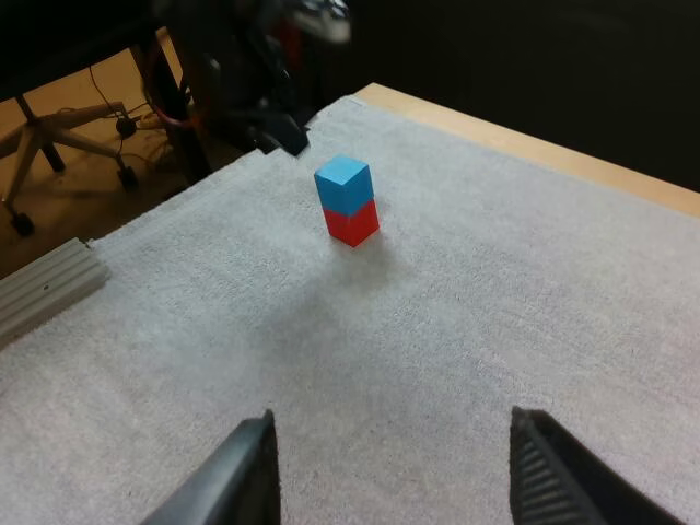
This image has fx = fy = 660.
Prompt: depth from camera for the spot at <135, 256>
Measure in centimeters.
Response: 72.2

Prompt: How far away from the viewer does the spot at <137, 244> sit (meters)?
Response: 0.739

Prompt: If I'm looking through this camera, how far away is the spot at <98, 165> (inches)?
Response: 103.2

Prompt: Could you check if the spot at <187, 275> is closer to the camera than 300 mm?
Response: no

